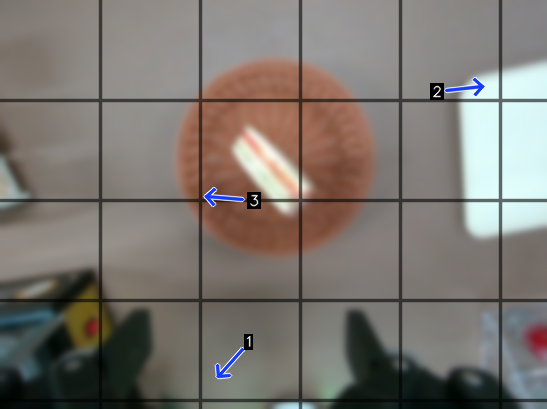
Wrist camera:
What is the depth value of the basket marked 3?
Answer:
52.9 cm or so.
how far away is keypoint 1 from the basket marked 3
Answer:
Straight line: 39.0 cm.
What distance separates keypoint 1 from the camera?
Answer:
Looks like 67.1 cm.
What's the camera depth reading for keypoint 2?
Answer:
50.1 cm, roughly.
